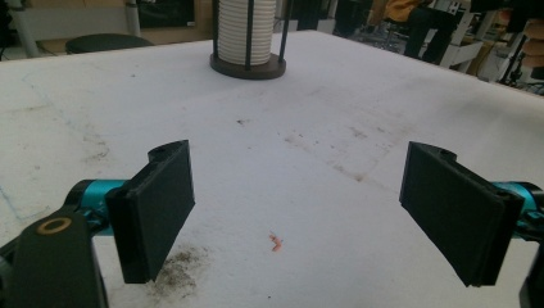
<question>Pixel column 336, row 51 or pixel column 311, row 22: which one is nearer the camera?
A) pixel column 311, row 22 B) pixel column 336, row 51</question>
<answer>B</answer>
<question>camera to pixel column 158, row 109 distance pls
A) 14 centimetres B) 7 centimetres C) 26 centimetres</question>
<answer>C</answer>
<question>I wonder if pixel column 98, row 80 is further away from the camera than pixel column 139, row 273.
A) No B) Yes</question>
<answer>B</answer>
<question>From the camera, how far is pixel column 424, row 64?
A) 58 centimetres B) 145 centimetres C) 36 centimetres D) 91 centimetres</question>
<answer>A</answer>
